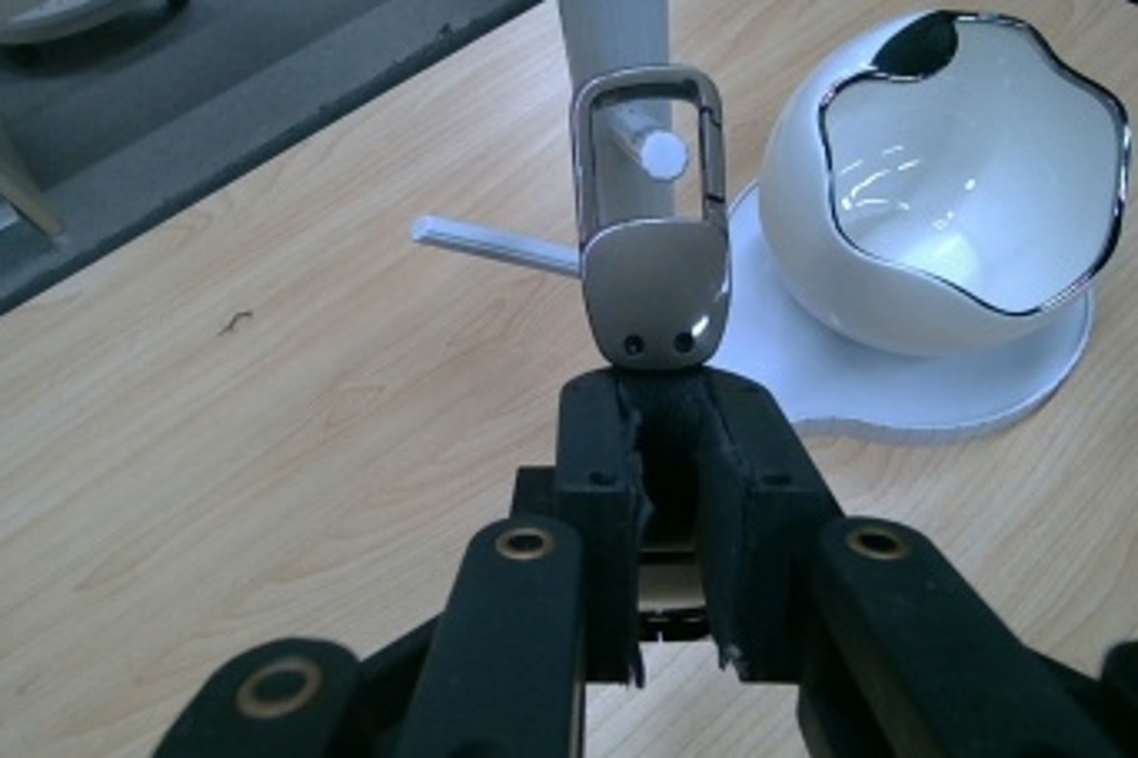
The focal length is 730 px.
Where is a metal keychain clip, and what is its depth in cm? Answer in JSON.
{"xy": [657, 284], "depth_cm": 11.6}
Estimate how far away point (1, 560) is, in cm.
32.4
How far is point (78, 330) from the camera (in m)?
0.39
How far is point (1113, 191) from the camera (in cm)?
27.2
